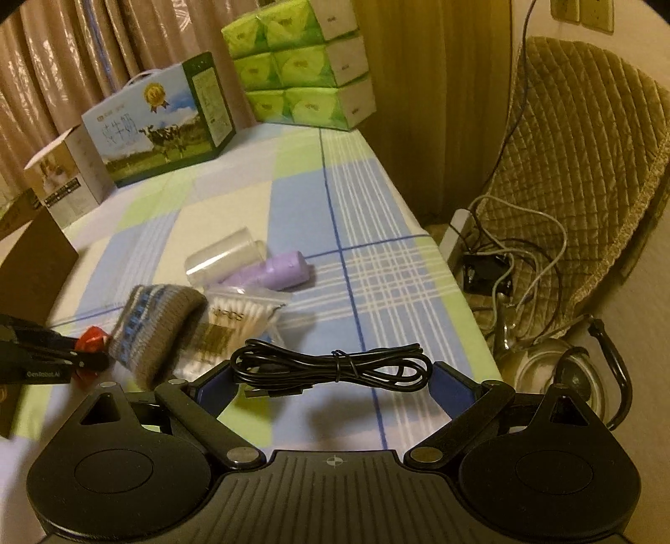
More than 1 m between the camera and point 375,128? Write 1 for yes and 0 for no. 0
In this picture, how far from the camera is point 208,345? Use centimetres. 19.5
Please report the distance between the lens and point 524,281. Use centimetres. 62.1
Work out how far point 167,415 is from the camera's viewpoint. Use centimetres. 7.5
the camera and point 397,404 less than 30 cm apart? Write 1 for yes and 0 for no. 1
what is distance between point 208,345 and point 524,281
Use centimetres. 67.1
